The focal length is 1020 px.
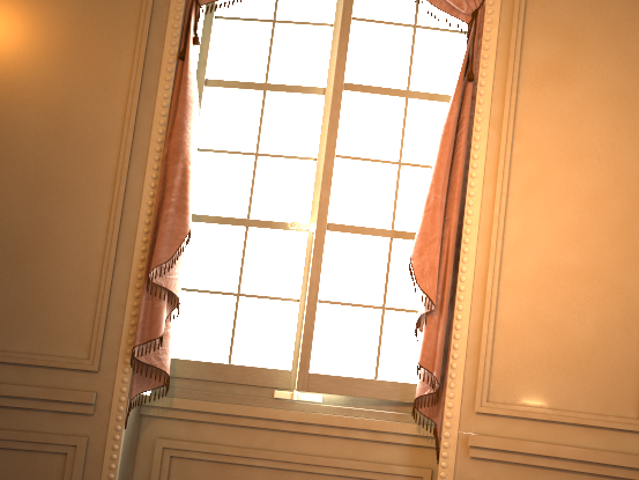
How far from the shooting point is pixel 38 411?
4330mm

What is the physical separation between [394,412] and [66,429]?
1335mm

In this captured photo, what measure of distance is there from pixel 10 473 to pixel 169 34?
1.92 m

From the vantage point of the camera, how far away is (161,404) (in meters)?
4.54

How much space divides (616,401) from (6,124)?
2714 millimetres

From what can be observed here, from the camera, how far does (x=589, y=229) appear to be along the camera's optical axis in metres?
3.88

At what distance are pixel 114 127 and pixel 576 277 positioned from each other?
6.68 ft

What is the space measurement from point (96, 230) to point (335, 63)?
1.26 metres

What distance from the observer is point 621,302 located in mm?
3760

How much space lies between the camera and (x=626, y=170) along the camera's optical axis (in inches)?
151

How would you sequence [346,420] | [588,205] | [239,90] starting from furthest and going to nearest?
[239,90] → [346,420] → [588,205]

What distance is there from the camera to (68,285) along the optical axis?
14.4 feet

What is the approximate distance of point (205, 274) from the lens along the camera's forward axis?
463 cm

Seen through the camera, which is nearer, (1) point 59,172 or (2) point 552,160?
(2) point 552,160

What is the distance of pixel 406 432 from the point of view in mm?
4289

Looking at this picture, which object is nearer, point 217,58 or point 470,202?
point 470,202

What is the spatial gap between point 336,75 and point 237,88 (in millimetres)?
495

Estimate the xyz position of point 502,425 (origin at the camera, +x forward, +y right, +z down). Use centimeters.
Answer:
(393, 71, 72)

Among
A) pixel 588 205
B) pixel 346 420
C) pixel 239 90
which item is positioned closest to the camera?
pixel 588 205

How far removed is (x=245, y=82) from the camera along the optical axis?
4705 mm

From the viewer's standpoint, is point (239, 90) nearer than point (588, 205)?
No

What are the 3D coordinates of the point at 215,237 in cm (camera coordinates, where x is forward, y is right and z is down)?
(464, -45, -1)

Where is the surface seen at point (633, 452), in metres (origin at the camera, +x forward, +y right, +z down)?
(3.64, 1.14, 0.78)
